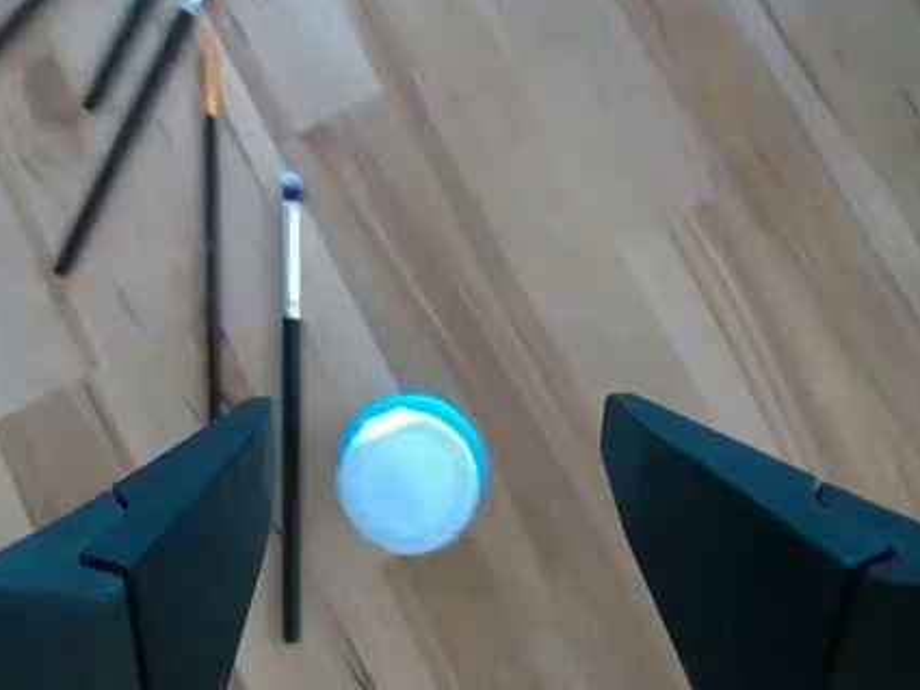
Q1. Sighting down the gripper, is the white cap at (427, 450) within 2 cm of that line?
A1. Nope.

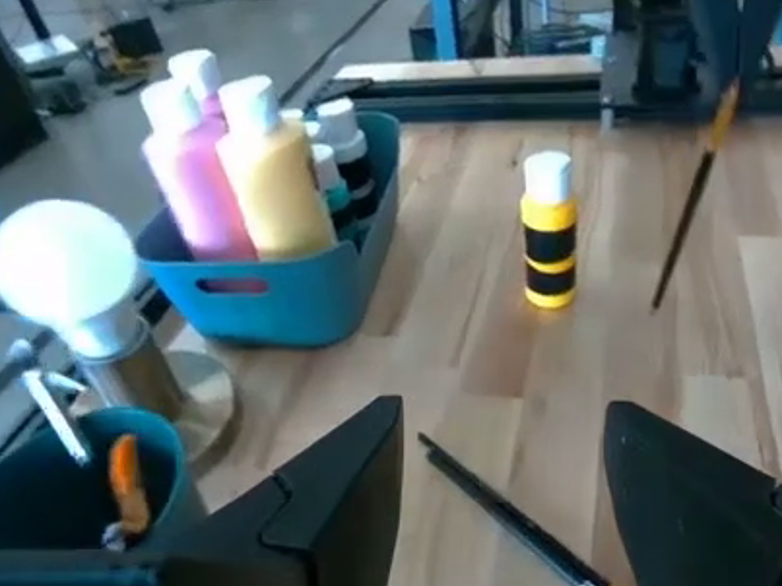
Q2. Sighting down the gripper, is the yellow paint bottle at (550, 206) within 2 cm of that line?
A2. Nope.

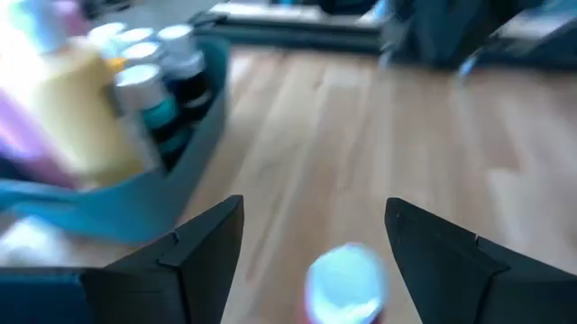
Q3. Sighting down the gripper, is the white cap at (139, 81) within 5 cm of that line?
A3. Nope.

